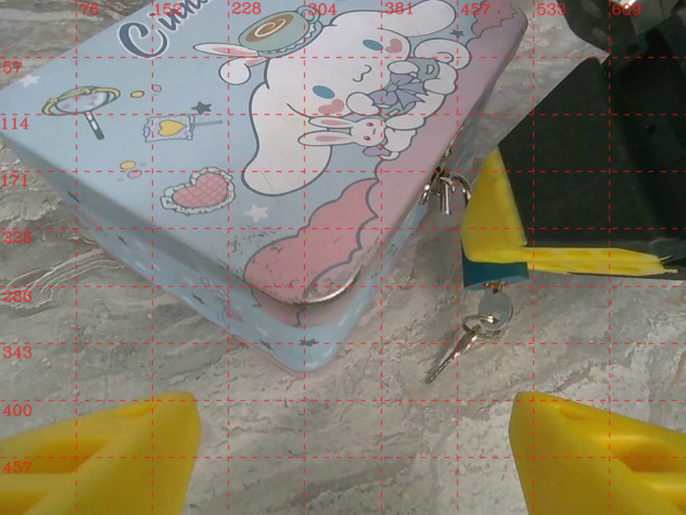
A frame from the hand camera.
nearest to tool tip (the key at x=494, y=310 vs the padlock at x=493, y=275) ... the padlock
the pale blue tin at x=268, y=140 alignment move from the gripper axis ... left by 2 cm, up by 5 cm
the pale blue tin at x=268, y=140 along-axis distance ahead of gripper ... 6 cm
